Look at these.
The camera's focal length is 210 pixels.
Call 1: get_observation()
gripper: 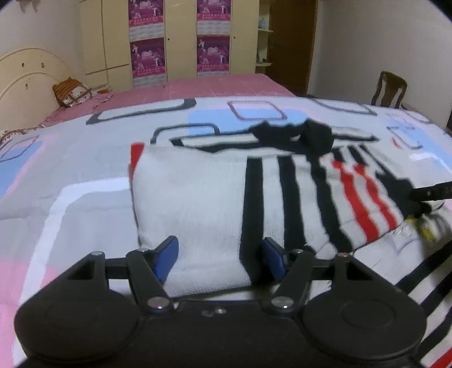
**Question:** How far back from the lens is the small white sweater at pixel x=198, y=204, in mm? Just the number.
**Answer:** 184

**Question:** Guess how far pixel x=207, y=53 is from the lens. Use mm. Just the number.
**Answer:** 2074

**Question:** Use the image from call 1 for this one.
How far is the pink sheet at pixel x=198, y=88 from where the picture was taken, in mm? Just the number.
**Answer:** 1435

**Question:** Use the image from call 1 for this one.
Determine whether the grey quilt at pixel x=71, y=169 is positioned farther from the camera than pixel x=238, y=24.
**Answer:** No

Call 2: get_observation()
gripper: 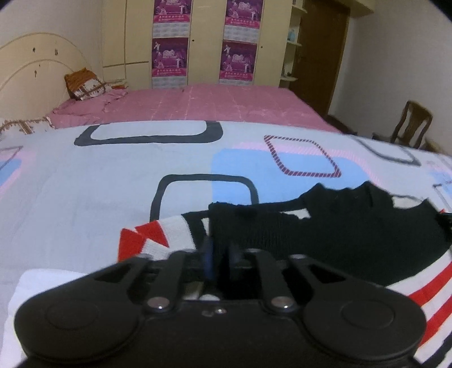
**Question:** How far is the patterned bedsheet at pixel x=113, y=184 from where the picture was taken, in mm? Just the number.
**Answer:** 215

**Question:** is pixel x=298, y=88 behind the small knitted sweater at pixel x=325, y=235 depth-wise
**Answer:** Yes

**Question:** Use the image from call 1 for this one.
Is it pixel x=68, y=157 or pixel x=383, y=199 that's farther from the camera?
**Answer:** pixel x=68, y=157

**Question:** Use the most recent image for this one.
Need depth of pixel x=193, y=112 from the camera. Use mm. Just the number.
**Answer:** 1084

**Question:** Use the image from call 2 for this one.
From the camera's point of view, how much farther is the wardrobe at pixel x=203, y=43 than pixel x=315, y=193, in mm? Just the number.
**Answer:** 1605

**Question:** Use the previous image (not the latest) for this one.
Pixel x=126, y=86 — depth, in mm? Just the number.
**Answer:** 2063

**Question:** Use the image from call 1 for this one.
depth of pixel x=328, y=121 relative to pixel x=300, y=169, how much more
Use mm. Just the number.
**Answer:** 176

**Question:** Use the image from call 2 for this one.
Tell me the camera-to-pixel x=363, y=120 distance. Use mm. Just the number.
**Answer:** 2387

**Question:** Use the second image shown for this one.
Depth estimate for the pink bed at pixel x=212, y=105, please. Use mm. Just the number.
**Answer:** 1201

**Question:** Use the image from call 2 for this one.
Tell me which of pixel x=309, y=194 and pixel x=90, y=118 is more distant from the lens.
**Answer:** pixel x=90, y=118

